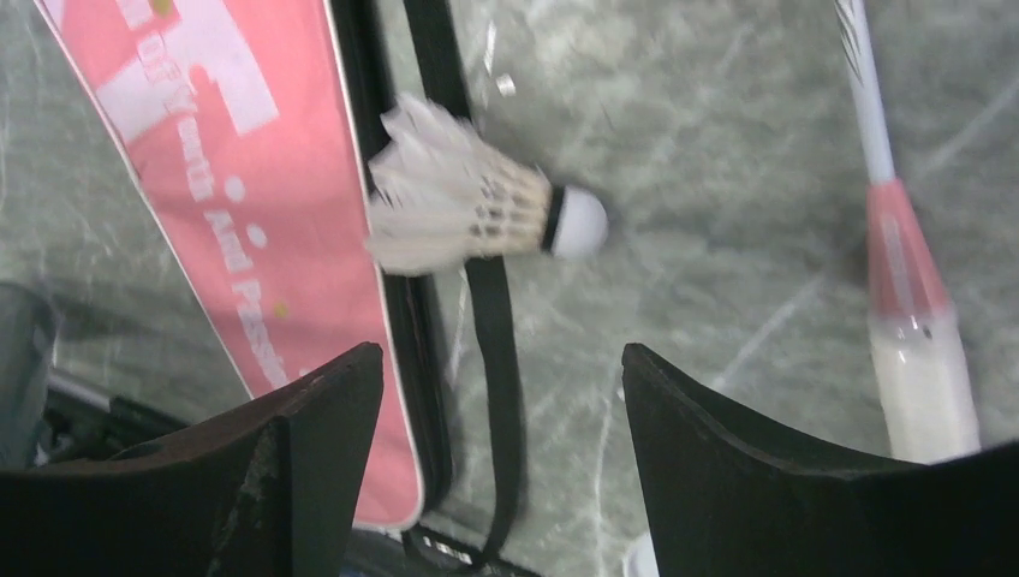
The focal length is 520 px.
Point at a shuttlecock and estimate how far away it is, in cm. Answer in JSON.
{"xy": [462, 204], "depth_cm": 18.1}
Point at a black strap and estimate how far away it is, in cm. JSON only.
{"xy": [440, 81], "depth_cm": 21.4}
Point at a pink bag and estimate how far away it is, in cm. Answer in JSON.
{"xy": [234, 125], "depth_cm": 24.1}
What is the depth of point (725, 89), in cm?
18.1
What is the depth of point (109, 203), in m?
0.311
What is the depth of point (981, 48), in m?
0.155
